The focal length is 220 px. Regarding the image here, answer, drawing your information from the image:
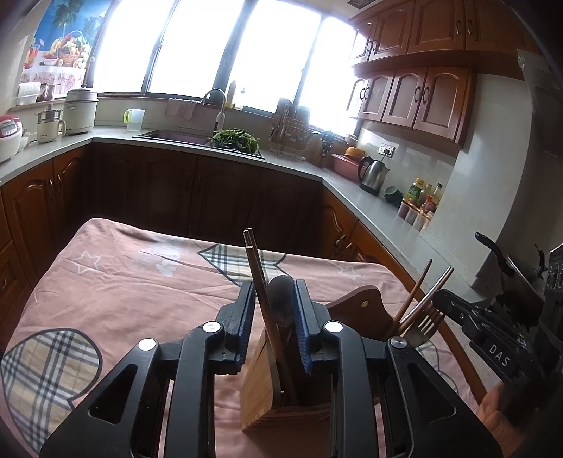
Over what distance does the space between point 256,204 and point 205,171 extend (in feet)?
1.153

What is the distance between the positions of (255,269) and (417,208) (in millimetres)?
1090

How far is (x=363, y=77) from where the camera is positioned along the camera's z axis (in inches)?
50.48

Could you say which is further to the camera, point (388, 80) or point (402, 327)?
point (388, 80)

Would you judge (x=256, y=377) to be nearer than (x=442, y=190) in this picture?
Yes

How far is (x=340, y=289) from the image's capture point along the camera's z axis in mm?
440

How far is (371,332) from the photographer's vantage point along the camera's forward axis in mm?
171

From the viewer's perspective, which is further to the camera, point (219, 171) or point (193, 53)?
point (193, 53)

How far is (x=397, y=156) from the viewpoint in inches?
51.36

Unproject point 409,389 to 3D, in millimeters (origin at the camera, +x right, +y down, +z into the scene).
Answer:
(44, 50, 44)

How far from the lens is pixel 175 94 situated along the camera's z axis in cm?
144.2

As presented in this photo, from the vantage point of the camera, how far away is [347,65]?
4.344 ft

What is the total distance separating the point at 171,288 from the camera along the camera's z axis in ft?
1.036

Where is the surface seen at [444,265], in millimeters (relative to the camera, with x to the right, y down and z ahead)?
(649, 129, 613)

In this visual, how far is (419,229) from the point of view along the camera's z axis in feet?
2.915

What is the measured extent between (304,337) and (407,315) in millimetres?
168

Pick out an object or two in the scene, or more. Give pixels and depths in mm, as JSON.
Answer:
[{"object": "tines-up metal fork", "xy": [428, 322], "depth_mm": 164}, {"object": "wooden utensil holder", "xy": [260, 380], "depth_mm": 141}, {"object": "pink cloth", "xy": [122, 282], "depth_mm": 287}, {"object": "dark wooden spoon", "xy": [282, 299], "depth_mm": 135}]

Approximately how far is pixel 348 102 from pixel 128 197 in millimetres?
1773
